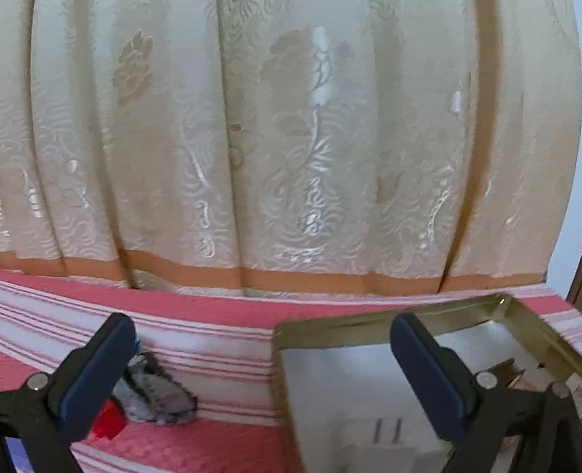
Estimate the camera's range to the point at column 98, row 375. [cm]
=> Roughly 7.0 cm.
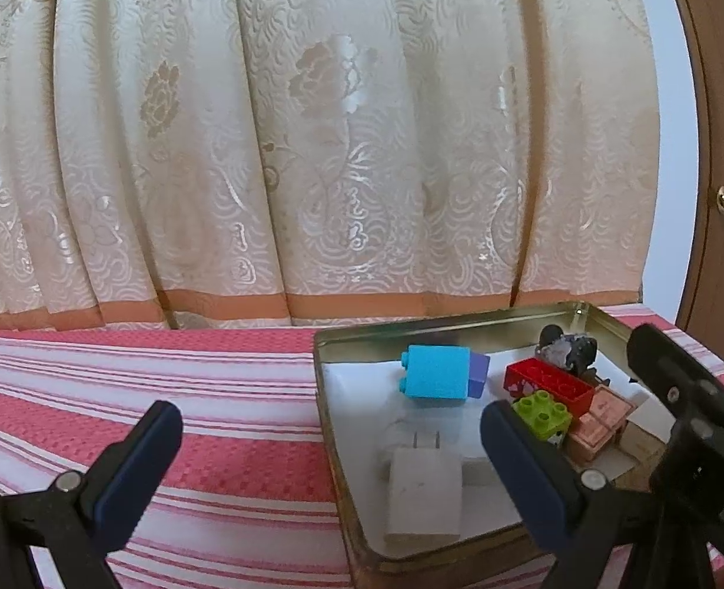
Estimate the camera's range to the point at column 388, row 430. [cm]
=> Roughly 23.4 cm.
